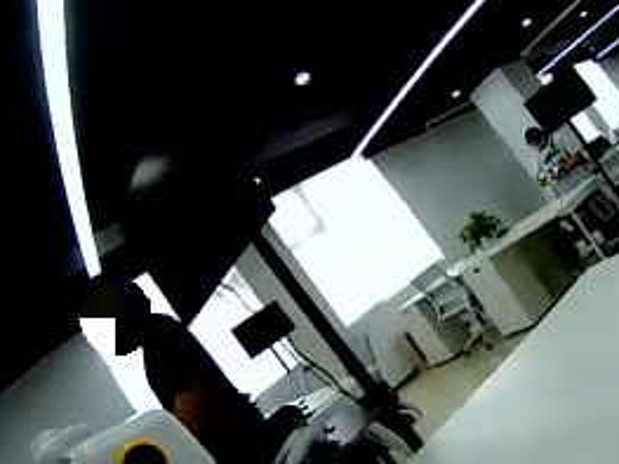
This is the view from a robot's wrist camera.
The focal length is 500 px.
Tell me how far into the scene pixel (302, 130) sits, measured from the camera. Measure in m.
I'd say 4.988 m.
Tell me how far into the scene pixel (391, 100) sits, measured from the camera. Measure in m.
I'd say 5.095 m.
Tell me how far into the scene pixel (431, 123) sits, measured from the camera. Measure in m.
I'd say 6.283 m.
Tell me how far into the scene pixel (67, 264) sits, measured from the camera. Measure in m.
I'd say 4.060 m.
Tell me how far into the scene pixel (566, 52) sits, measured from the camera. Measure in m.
I'd say 5.526 m.
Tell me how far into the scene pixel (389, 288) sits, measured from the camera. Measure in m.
I'd say 5.391 m.
